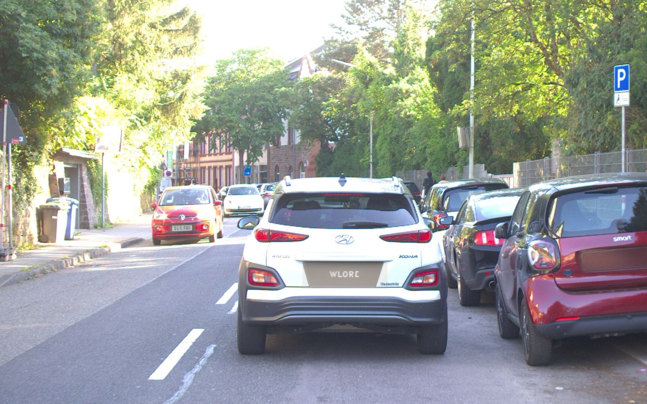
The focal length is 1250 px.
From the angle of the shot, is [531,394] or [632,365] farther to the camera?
[632,365]

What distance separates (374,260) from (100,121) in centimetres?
2400

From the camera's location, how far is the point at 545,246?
10276 millimetres

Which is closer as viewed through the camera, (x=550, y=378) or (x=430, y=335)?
(x=550, y=378)

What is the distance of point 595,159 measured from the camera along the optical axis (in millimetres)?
25270

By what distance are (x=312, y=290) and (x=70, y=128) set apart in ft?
74.0

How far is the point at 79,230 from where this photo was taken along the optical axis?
31.5 metres

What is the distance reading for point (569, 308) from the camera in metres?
10.0

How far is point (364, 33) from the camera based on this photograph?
79594mm

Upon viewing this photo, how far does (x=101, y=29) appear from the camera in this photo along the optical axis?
2687cm

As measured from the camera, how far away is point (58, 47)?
25170 millimetres

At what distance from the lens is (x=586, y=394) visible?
360 inches

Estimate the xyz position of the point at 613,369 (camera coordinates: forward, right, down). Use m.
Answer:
(10.26, 2.39, 1.37)

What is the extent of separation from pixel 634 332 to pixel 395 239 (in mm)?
2053

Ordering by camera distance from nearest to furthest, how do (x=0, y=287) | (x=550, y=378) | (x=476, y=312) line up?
(x=550, y=378), (x=476, y=312), (x=0, y=287)

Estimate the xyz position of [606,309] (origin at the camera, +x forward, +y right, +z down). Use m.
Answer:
(9.98, 2.26, 0.85)

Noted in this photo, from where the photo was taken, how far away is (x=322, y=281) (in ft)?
32.7

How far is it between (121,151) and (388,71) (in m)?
30.7

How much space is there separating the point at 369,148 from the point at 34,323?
65.8 metres

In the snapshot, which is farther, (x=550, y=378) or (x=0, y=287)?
(x=0, y=287)

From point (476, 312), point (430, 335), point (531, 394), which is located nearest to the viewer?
point (531, 394)

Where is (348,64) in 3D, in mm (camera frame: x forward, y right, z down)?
(78176, 1590, -8577)

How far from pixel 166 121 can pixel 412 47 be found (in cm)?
2086
